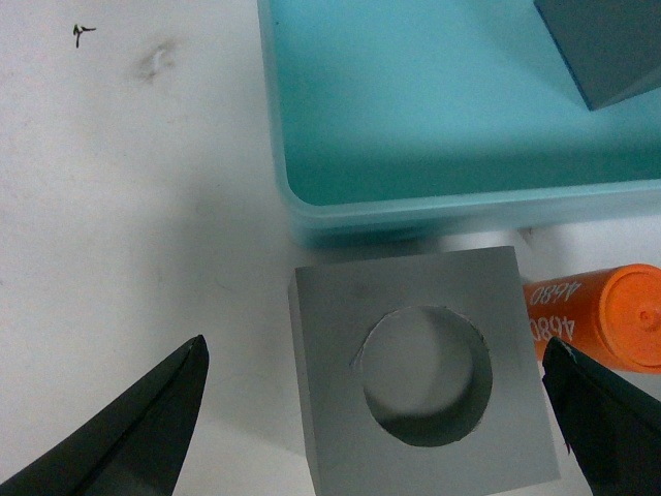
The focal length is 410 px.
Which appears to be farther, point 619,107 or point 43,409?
point 619,107

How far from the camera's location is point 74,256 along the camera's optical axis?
21.7 centimetres

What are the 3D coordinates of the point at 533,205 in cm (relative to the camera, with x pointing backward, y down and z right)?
(-15.7, -1.9, 7.8)

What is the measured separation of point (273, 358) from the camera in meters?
0.220

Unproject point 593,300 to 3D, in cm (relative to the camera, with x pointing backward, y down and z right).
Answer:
(-17.0, 1.9, 10.9)

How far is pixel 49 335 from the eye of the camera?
20.8cm

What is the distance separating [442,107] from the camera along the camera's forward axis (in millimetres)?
263

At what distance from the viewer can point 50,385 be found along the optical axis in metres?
0.204

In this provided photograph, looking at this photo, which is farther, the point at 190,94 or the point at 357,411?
the point at 190,94

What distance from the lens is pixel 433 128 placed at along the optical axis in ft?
0.850

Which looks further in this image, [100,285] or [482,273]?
[100,285]

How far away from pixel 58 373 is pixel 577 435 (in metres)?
0.224

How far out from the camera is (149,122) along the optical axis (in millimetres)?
236

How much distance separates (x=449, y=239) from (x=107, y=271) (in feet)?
0.630

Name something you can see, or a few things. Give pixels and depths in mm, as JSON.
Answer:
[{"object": "cylinder", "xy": [599, 315], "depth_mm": 165}]

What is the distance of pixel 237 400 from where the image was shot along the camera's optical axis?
214 mm

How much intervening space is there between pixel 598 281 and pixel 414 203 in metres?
0.096
